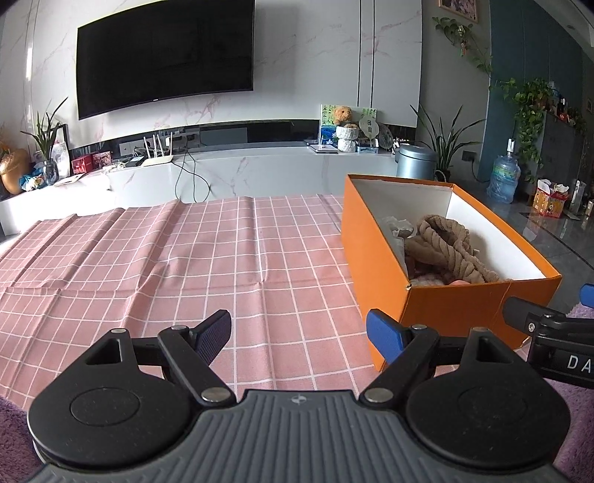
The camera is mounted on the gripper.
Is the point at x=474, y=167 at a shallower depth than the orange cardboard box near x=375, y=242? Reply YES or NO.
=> NO
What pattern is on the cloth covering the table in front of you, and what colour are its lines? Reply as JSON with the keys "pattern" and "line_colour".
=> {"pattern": "grid", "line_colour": "white"}
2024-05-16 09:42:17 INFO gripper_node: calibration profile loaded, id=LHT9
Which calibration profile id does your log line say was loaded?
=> LHT9
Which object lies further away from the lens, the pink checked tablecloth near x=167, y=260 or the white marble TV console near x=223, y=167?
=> the white marble TV console
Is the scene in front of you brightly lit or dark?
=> Brightly lit
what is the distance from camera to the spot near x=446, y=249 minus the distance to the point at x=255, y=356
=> 0.04 m
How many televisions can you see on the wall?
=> I can see one television on the wall.
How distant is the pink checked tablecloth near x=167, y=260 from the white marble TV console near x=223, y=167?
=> 1.22 m
